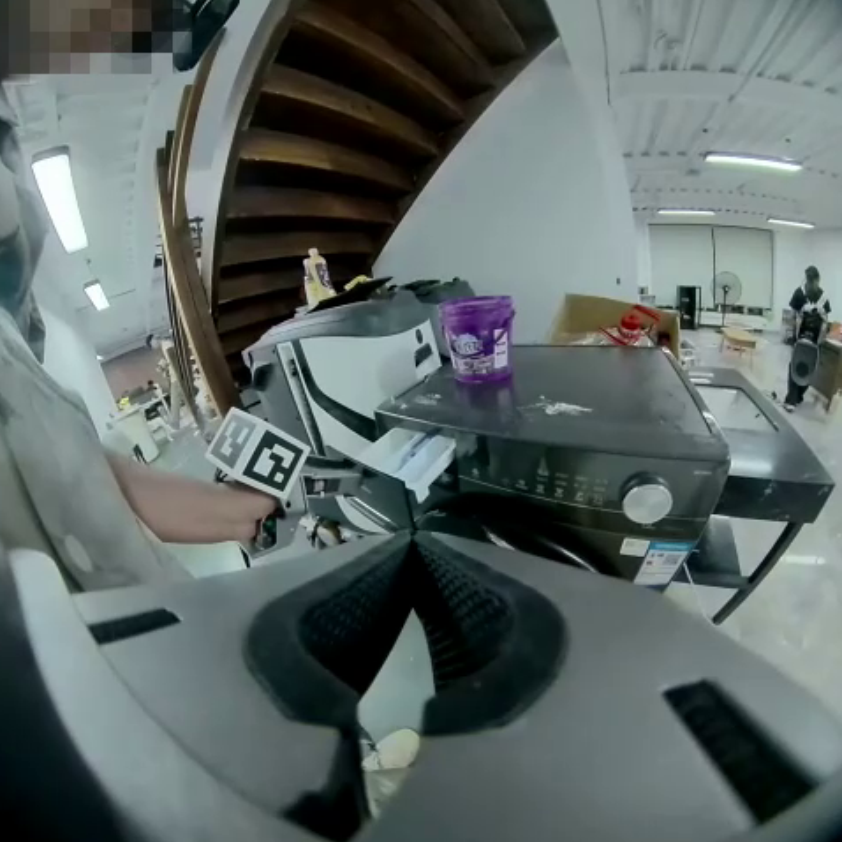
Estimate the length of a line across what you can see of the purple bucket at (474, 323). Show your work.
Real size ≈ 13.4 cm
Edges: (448, 344), (509, 335)
Size in the image = √((509 - 448)² + (344 - 335)²) = 62 px
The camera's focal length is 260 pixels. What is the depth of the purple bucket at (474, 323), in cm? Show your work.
Distance = focal length · real size / size in the image = 260 · 13.4 / 62 = 56.2 cm
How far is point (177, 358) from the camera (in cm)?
242.2
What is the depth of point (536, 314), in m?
1.585
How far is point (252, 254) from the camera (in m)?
1.255
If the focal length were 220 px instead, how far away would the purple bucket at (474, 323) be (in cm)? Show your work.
Distance = focal length · real size / size in the image = 220 · 13.4 / 62 = 47.5 cm
